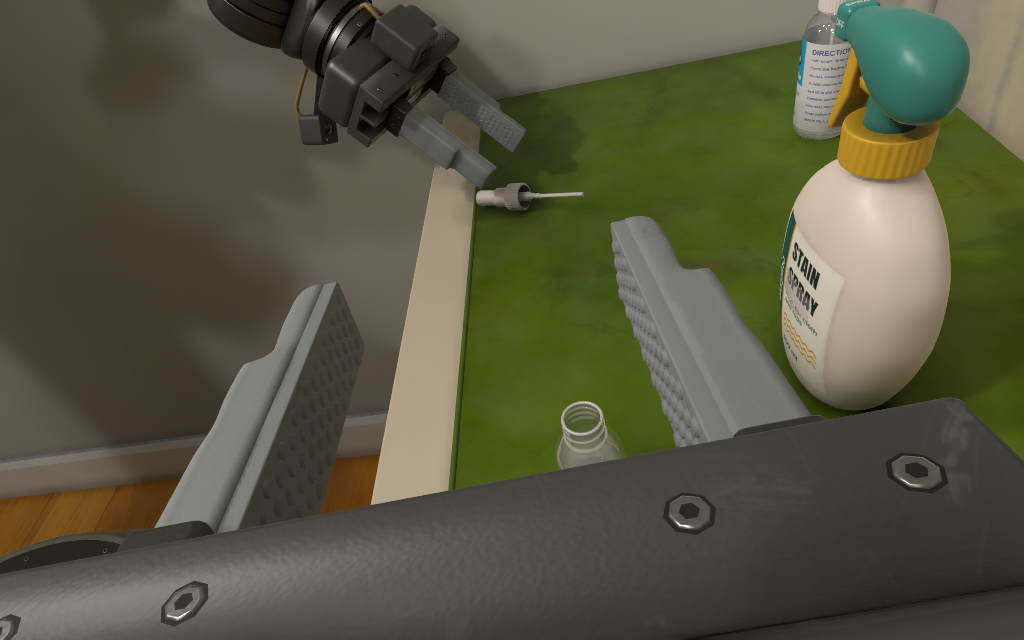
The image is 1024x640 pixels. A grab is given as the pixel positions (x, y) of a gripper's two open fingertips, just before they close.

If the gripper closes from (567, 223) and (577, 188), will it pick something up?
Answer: No

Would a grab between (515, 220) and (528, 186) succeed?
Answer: Yes

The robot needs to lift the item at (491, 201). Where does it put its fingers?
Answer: [[473, 197], [560, 217]]

